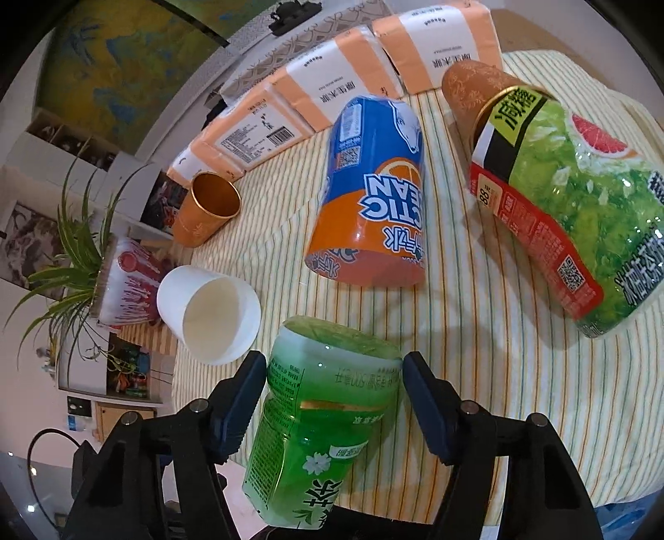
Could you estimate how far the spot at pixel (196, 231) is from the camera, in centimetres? 27.8 centimetres
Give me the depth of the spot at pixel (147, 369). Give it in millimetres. 1925 millimetres
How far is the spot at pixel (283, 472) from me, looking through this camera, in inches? 3.8 inches
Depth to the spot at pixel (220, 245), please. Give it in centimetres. 29.8 centimetres
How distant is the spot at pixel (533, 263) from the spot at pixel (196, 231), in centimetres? 33.3 centimetres
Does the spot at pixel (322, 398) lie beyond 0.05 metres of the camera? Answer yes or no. yes
